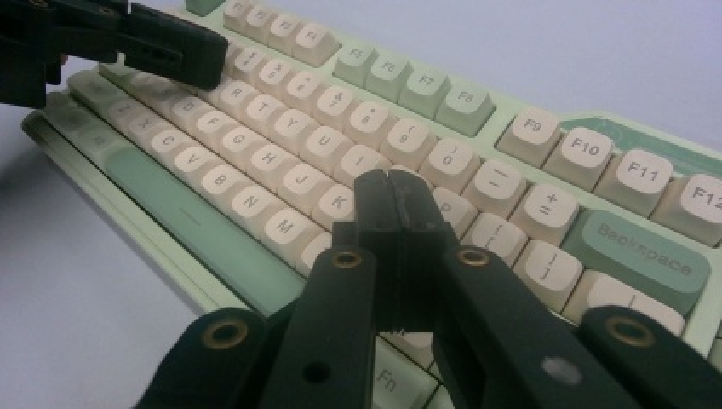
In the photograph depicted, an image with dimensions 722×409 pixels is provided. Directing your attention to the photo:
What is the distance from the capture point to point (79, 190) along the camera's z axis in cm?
19.2

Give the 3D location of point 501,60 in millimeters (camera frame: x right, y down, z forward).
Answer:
(83, -85, 217)

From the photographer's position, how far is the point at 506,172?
13.0 centimetres

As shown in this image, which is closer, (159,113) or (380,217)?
(380,217)

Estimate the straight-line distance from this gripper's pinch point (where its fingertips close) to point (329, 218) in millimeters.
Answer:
30

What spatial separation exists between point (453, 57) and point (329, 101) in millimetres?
104

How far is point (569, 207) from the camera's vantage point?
0.12 metres

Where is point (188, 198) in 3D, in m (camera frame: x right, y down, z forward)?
(-0.069, -0.002, 0.147)

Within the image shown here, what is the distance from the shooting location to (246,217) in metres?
0.14

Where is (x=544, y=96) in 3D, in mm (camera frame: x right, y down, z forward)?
(99, -58, 198)

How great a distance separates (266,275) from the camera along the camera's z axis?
0.417ft

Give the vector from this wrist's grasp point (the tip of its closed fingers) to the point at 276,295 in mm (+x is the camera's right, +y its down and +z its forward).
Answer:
(-36, 24, 10)

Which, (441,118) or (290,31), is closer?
(441,118)

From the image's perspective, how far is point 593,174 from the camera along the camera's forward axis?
4.98 inches

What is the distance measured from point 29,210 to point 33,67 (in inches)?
3.19

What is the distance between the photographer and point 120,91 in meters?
0.19

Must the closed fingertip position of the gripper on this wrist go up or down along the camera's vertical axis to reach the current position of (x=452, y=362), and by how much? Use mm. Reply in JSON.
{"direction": "down", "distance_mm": 23}

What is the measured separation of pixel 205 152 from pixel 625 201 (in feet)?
0.53

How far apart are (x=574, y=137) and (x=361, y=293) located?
4.28 inches

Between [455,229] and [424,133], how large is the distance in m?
0.04

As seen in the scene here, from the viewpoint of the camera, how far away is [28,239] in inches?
7.00

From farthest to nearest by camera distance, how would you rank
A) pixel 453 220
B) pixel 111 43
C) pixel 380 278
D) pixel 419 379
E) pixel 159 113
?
pixel 159 113
pixel 111 43
pixel 453 220
pixel 419 379
pixel 380 278

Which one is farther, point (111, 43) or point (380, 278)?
point (111, 43)

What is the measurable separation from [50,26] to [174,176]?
6.7 cm

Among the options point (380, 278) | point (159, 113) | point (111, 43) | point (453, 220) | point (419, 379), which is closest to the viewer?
point (380, 278)

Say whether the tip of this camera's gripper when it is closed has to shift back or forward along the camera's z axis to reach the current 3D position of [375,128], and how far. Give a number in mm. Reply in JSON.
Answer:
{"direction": "forward", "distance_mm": 36}

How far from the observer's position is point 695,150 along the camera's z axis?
0.13 m
